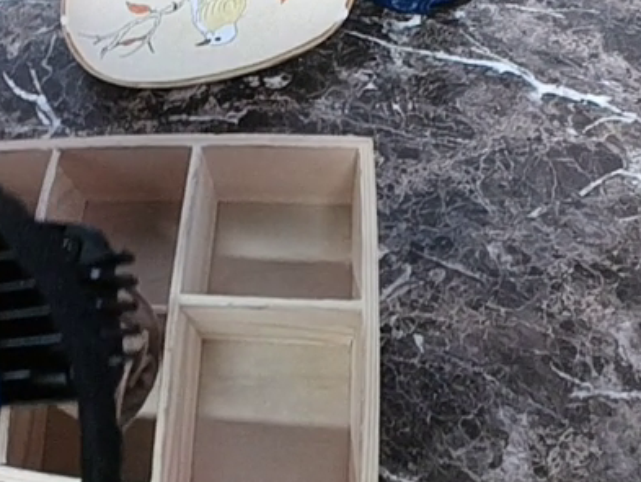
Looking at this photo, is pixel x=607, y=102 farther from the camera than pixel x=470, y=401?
yep
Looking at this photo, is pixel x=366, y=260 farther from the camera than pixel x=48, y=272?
yep
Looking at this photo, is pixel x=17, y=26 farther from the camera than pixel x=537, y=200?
yep
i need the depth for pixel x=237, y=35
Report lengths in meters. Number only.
0.336
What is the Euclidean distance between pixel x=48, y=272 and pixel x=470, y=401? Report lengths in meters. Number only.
0.215
